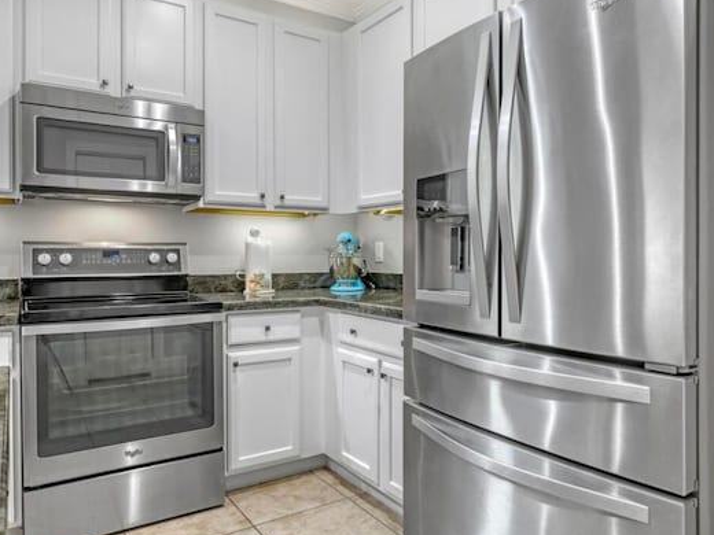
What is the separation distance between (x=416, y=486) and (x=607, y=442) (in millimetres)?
701

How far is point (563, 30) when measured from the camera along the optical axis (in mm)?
1223

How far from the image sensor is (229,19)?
258 cm

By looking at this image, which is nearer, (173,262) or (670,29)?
(670,29)

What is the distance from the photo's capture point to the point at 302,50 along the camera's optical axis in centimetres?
279

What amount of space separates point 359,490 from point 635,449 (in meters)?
1.53

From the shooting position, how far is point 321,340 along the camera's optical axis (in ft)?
8.32

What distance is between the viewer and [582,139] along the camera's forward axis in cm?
119

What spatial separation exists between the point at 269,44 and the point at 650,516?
2.47m

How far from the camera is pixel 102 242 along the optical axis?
8.03 ft

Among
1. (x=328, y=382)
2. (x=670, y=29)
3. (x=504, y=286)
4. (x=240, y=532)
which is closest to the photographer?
(x=670, y=29)

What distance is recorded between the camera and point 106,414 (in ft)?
6.78

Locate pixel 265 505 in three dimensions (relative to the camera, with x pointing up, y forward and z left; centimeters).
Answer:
(-98, 228, 38)

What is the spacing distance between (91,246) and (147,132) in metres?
0.55

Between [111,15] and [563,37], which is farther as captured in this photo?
[111,15]

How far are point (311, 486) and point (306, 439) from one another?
0.65 feet

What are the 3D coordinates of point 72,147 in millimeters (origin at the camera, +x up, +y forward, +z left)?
(478, 2166, 1133)

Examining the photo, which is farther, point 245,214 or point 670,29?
point 245,214

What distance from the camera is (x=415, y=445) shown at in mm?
1701

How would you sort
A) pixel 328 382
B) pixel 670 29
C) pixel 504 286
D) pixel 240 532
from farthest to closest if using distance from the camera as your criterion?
pixel 328 382
pixel 240 532
pixel 504 286
pixel 670 29

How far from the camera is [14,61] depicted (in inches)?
84.0

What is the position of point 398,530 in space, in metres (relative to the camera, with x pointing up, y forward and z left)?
(-0.99, 2.09, -0.16)

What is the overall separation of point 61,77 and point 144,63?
34 cm
